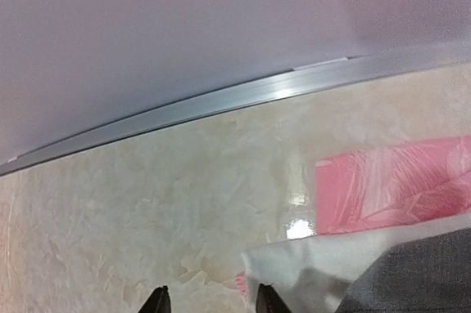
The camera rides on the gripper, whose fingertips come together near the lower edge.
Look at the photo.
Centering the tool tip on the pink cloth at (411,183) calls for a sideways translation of 0.105 m right.
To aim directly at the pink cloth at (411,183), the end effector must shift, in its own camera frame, up.
